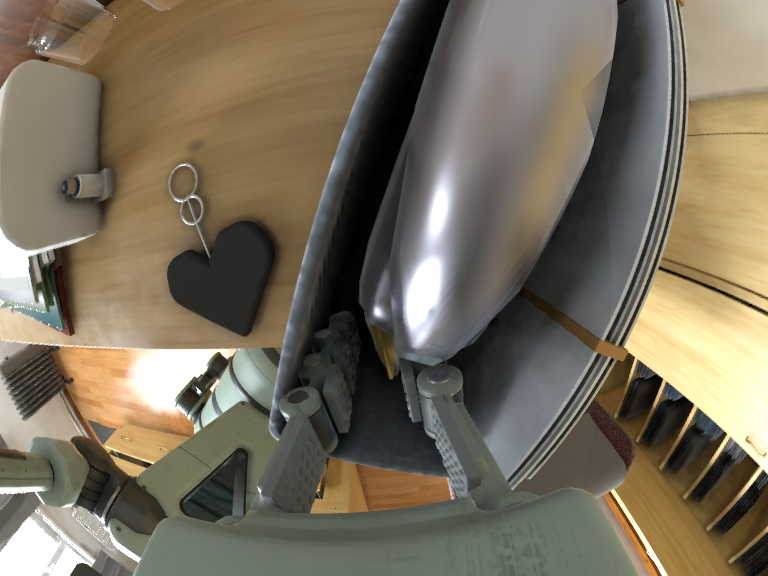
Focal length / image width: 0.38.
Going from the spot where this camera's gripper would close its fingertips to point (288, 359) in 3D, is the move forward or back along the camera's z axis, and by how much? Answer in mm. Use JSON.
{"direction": "back", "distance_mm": 59}

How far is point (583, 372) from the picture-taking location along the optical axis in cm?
7.0

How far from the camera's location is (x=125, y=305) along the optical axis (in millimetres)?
233

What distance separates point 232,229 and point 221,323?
83mm

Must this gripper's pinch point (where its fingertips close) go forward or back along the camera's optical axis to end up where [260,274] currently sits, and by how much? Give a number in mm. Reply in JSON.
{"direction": "forward", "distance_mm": 66}

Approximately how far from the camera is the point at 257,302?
0.732 ft

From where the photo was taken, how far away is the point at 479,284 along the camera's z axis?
6.7cm

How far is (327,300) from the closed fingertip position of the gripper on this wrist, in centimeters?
4.2

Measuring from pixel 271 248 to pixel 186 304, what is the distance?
0.102m

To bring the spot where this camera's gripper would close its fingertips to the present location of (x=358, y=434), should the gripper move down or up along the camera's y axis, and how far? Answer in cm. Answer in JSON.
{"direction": "down", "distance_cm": 3.8}

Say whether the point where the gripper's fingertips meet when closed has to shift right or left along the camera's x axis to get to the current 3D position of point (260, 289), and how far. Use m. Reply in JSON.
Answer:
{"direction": "left", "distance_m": 0.094}

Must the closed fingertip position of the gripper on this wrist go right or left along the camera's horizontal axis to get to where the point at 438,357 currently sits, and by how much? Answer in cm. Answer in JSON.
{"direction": "right", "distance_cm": 2.1}

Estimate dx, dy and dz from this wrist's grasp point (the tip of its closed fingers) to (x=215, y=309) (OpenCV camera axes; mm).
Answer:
(-141, -8, 74)

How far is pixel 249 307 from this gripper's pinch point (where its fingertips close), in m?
0.130

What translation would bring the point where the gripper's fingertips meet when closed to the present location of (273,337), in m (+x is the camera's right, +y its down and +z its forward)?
(-0.094, 0.018, 0.098)

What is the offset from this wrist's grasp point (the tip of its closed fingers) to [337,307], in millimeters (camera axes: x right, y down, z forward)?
(-33, -11, 85)

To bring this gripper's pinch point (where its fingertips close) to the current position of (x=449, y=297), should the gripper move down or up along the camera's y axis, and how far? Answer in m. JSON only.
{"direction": "up", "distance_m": 0.024}

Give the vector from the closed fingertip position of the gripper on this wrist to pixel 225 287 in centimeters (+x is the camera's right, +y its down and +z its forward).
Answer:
(-12.6, -2.7, 6.8)

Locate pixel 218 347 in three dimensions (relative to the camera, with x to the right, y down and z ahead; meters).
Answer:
(-0.161, 0.058, 0.247)

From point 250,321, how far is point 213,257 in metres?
0.062
